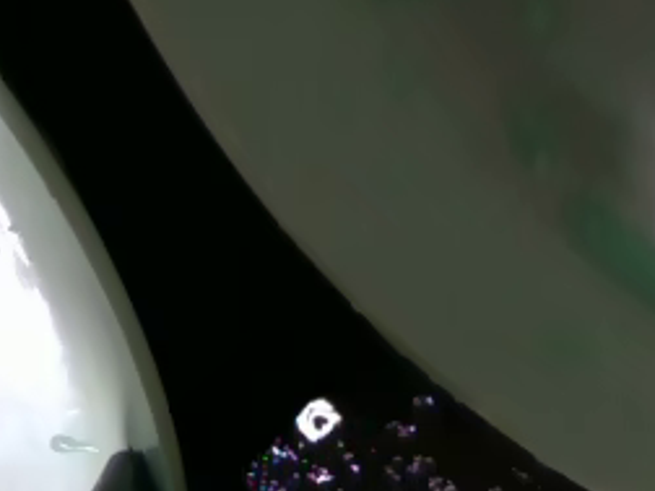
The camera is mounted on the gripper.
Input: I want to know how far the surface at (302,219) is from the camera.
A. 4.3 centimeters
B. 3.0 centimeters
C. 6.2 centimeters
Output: C
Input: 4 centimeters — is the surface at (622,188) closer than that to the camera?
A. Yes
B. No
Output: B
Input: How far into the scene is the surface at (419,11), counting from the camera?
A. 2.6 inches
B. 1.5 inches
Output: A
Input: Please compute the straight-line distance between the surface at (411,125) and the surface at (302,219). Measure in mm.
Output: 12 millimeters
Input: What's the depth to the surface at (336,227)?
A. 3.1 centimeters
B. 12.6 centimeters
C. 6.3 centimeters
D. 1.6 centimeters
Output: C
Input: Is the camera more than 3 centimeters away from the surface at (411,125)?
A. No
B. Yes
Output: B
